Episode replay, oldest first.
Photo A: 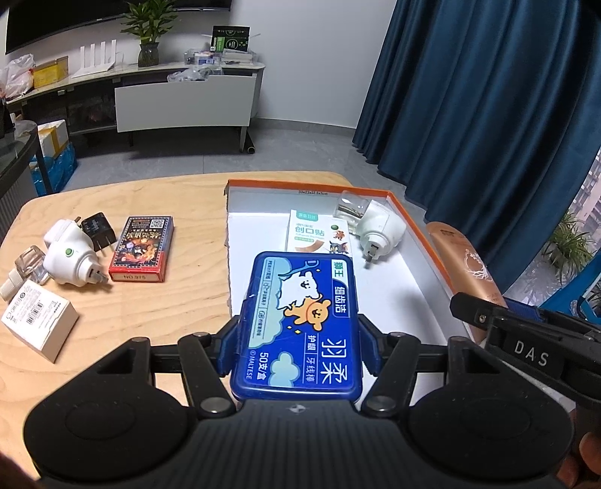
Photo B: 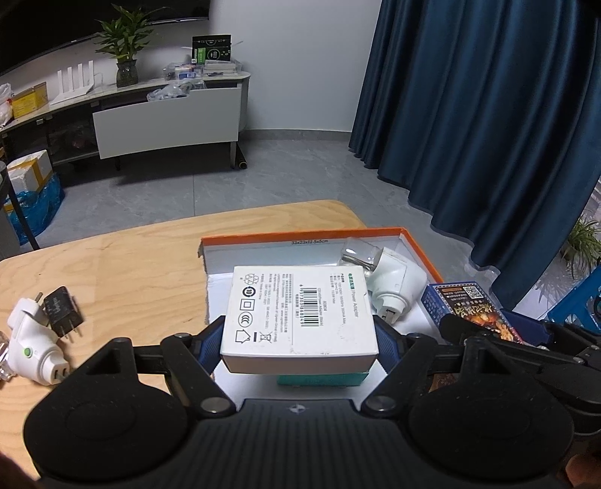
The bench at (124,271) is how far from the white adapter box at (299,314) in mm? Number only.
243
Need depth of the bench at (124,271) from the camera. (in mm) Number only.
276
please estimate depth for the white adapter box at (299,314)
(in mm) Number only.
139
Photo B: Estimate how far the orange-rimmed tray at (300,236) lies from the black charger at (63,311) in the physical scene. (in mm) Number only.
259
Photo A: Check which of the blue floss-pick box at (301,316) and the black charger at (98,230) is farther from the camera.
black charger
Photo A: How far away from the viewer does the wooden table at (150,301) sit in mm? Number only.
241
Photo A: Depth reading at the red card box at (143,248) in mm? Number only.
261
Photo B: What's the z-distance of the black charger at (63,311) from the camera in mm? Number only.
199
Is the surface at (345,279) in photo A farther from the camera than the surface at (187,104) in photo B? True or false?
false
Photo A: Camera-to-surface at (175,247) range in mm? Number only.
297
